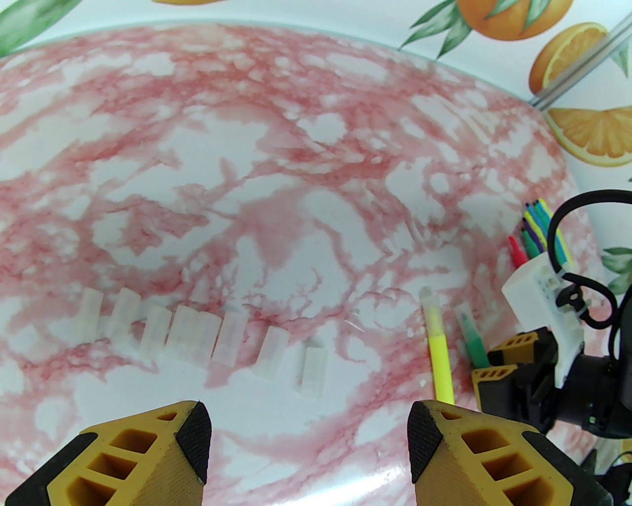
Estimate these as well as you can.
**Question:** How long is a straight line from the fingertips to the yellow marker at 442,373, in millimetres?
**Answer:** approximately 206 millimetres

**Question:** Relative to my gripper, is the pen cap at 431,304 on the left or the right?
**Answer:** right

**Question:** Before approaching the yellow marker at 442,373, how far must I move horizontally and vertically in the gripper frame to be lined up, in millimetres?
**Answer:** right: 123 millimetres / down: 120 millimetres

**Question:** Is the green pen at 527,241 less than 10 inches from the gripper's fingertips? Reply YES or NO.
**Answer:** NO

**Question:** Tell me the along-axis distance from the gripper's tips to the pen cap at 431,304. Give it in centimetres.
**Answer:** approximately 15.8 centimetres

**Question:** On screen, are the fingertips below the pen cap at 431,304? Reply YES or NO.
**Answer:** YES

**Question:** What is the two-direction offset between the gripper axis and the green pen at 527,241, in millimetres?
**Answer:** right: 296 millimetres / down: 64 millimetres

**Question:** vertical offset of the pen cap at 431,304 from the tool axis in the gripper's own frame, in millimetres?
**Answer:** down: 80 millimetres

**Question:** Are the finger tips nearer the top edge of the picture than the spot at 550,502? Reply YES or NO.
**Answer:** YES

